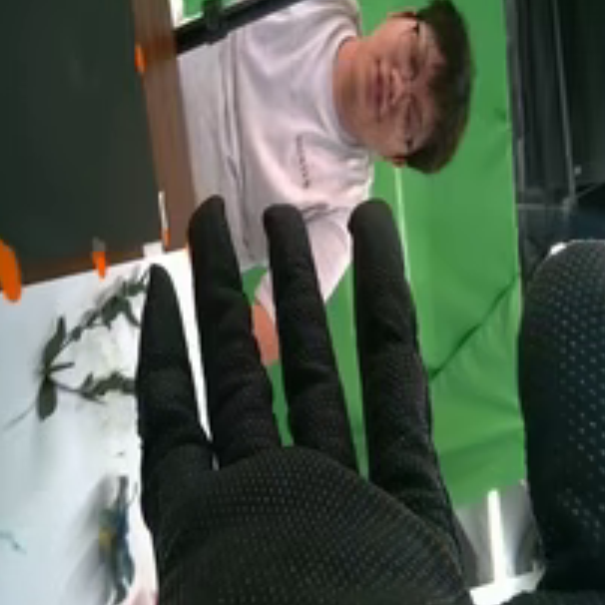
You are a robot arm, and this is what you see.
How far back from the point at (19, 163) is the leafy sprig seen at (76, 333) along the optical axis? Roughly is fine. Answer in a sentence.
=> Seen from the camera, the leafy sprig seen at (76, 333) lies further off than the point at (19, 163) by about 33 millimeters.
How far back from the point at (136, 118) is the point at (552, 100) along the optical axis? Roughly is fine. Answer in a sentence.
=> Seen from the camera, the point at (552, 100) lies further off than the point at (136, 118) by about 2228 millimeters.
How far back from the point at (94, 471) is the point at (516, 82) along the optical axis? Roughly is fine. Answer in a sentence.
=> Seen from the camera, the point at (516, 82) lies further off than the point at (94, 471) by about 2552 millimeters.
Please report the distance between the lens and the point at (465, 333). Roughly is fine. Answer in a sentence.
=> From the lens, the point at (465, 333) is about 1442 millimeters away.
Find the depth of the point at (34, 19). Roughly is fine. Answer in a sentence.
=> In camera coordinates, the point at (34, 19) has a depth of 219 millimeters.
